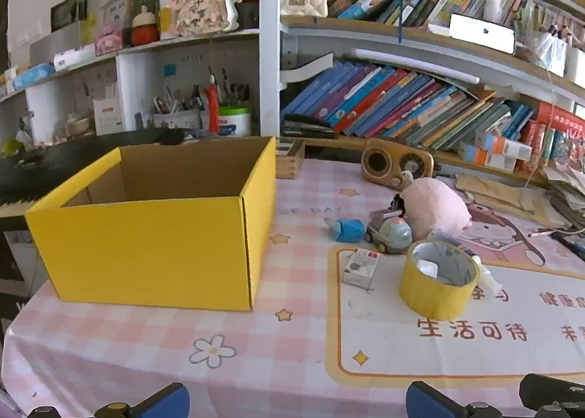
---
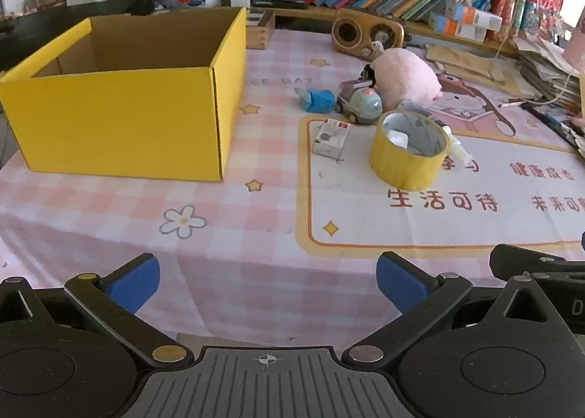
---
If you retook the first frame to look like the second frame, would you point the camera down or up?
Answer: Down
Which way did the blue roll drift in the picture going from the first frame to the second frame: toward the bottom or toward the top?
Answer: Toward the top
